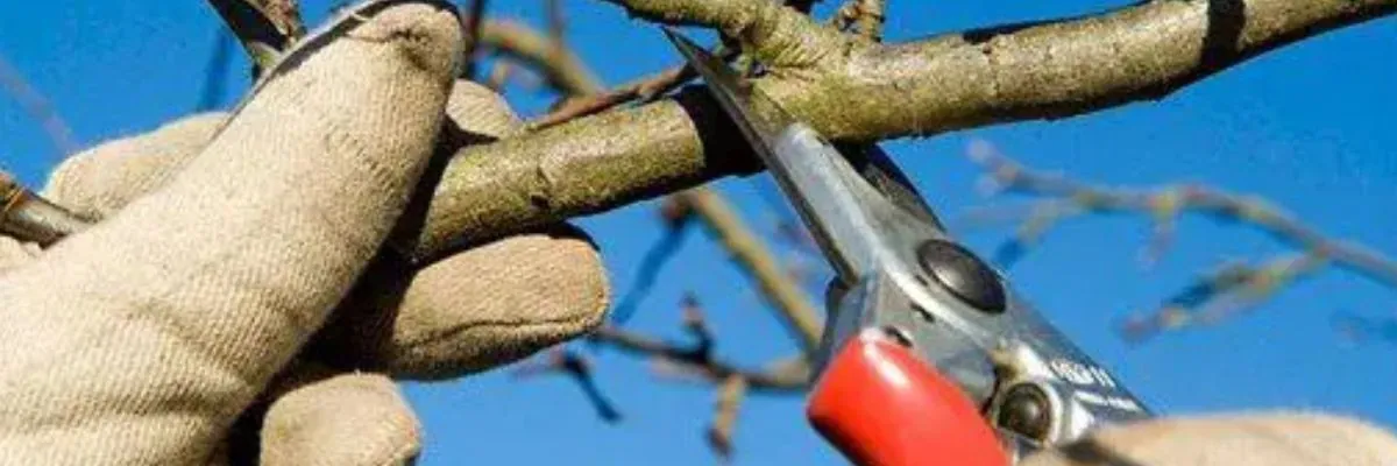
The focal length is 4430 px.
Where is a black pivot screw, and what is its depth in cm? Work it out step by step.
Location: (963, 275)
Opposite edges: (921, 245), (1005, 305)
Apparent span = √((1005 - 921)² + (305 - 245)²) = 103 px
True span ≈ 1.8 cm
Distance = focal length × true span / apparent span = 4430 × 1.8 / 103 = 77.4 cm
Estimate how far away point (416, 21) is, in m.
0.784
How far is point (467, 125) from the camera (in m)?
0.817
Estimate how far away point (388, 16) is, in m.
0.784
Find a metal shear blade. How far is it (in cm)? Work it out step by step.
Location: (816, 174)
Opposite edges: (665, 32), (938, 235)
Apparent span = √((938 - 665)² + (235 - 32)²) = 340 px
True span ≈ 5.9 cm
Distance = focal length × true span / apparent span = 4430 × 5.9 / 340 = 76.9 cm
